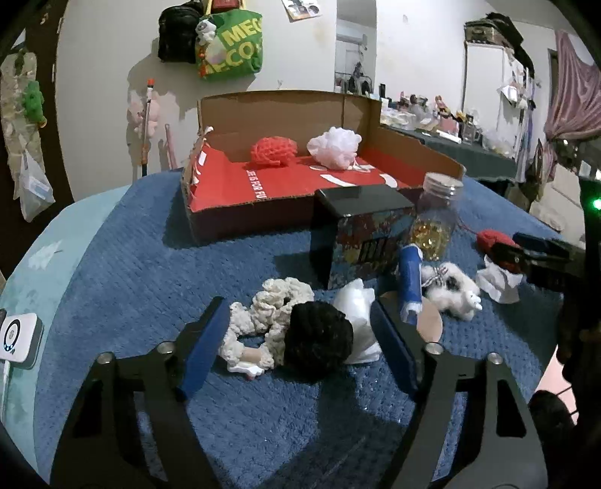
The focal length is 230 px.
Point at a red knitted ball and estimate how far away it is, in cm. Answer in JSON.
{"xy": [273, 149], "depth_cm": 36.9}
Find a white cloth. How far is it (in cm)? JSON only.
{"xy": [356, 320], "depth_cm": 12.2}
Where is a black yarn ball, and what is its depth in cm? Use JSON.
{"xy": [318, 348], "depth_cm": 10.1}
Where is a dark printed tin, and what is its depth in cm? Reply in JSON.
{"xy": [369, 241], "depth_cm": 15.5}
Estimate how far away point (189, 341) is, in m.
0.072
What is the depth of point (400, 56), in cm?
110.7
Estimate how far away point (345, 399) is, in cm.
10.1
